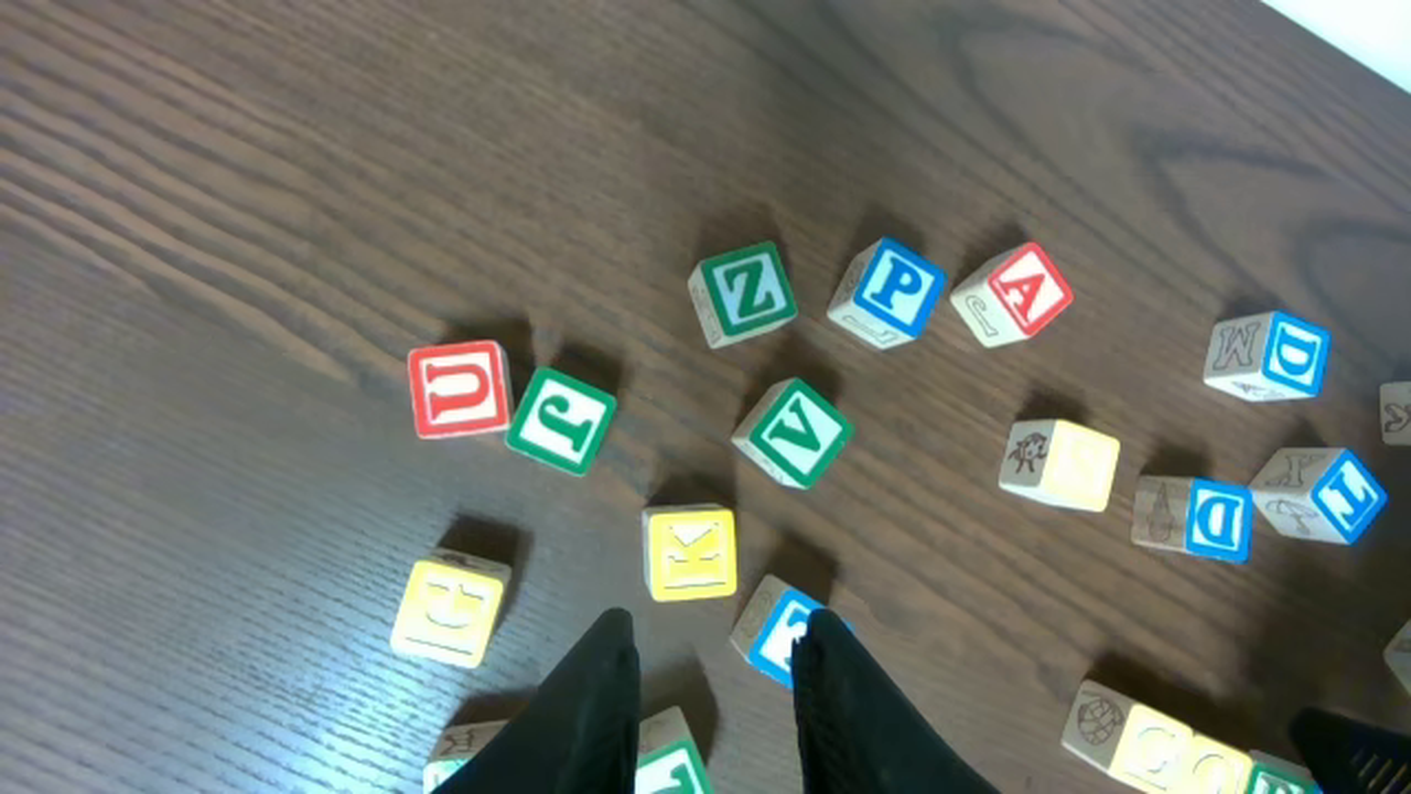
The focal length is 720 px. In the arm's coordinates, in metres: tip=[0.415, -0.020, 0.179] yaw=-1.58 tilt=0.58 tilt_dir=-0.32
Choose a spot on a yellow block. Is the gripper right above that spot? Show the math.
Yellow block: pixel (688, 532)
Spot straight below the gripper: (609, 528)
Gap right in the image: about 0.025 m
Gap up in the image: about 0.001 m
Image right, in the arm's axes = (cos(yaw), sin(yaw)) = (cos(-1.58), sin(-1.58)) = (-0.009, -1.000)
Image up, in the arm's axes = (-sin(yaw), cos(yaw)) = (1.000, -0.009)
Move = gap right * image right + gap up * image up = 0.025 * (-0.009, -1.000) + 0.001 * (1.000, -0.009) = (0.001, -0.025) m
Target = tip + move = (0.415, -0.020) + (0.001, -0.025) = (0.416, -0.045) m
Distance to move = sqrt(0.001^2 + (-0.025)^2) = 0.025 m
Lined up (within 0.02 m)? 0.025 >= 0.02, so no
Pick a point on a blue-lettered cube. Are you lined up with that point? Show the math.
Blue-lettered cube: pixel (894, 283)
Spot straight below the gripper: (609, 528)
Gap right in the image: about 0.102 m
Gap up in the image: about 0.095 m
Image right, in the arm's axes = (cos(yaw), sin(yaw)) = (cos(-1.58), sin(-1.58)) = (-0.009, -1.000)
Image up, in the arm's axes = (-sin(yaw), cos(yaw)) = (1.000, -0.009)
Move = gap right * image right + gap up * image up = 0.102 * (-0.009, -1.000) + 0.095 * (1.000, -0.009) = (0.094, -0.103) m
Target = tip + move = (0.415, -0.020) + (0.094, -0.103) = (0.509, -0.123) m
Distance to move = sqrt(0.094^2 + (-0.103)^2) = 0.139 m
Lined up (within 0.02 m)? 0.139 >= 0.02, so no
